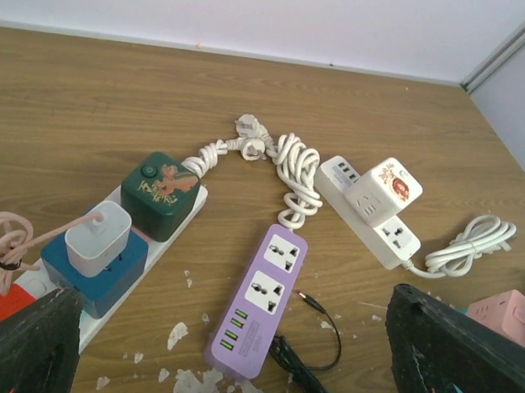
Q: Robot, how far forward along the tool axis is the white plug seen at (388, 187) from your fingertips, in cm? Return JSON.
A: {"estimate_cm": 28.9}
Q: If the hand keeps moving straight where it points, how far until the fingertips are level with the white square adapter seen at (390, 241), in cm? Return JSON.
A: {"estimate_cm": 29.5}
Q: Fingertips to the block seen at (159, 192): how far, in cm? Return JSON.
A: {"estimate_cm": 23.2}
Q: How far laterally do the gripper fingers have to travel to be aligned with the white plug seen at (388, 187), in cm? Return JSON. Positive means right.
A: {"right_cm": 17.6}
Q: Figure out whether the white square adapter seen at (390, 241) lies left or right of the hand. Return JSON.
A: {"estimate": "right"}
